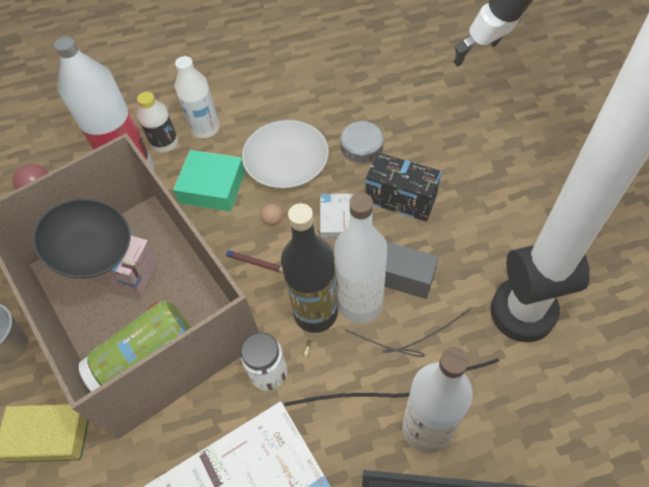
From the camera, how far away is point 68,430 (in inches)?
34.83

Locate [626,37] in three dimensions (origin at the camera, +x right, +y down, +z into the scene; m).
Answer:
(0.680, -0.466, 1.308)

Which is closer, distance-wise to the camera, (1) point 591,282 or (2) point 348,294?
(2) point 348,294

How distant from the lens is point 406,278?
38.06 inches

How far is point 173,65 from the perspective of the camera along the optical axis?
1.33 meters

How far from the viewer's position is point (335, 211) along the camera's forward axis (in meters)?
1.07

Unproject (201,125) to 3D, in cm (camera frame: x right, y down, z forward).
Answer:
(-24.3, -23.4, 118.2)

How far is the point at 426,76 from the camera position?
1274mm

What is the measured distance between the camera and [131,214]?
1122mm

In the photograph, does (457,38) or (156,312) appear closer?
(156,312)

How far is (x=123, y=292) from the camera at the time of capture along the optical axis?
1.04m

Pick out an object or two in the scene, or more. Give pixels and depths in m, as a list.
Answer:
- box (403, 186): 1.030 m
- bowl (81, 237): 0.948 m
- sponge (41, 434): 0.884 m
- bottle (437, 402): 0.699 m

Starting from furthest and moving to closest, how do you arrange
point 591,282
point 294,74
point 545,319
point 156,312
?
point 294,74
point 591,282
point 545,319
point 156,312

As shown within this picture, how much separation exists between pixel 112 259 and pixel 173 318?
0.15 meters

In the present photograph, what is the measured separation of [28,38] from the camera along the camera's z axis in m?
1.40

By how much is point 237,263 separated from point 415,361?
0.36 metres

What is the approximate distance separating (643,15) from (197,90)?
103.1 cm

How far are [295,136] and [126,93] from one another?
1.304 ft
